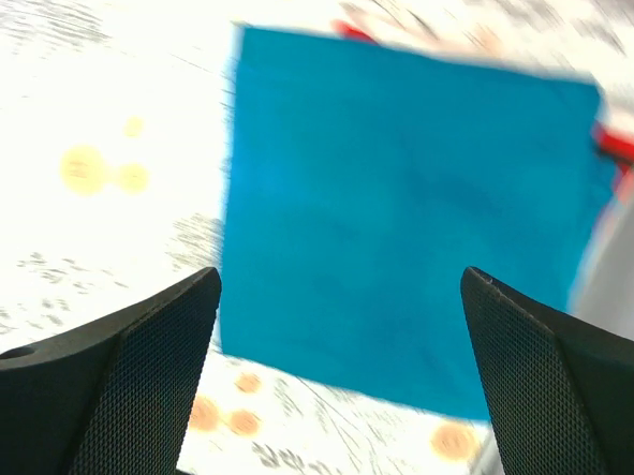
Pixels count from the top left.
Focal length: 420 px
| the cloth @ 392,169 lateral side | Right. |
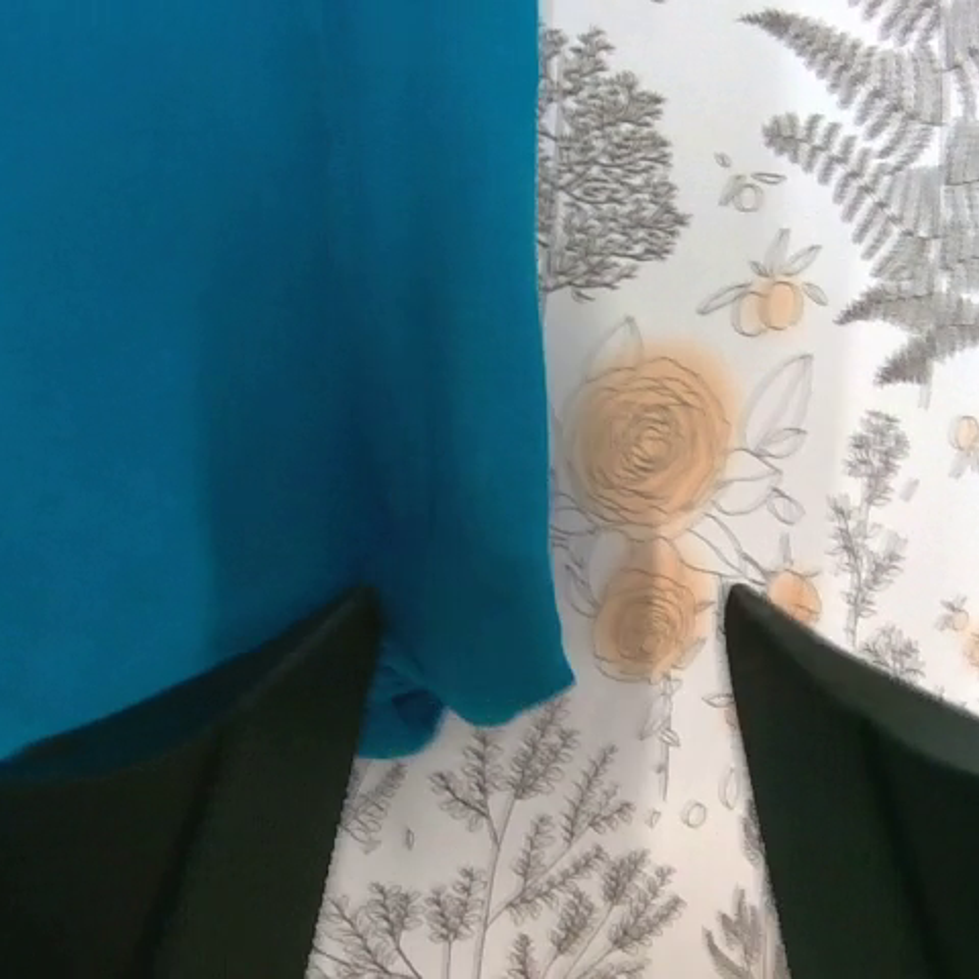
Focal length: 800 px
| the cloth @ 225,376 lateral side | Left. |
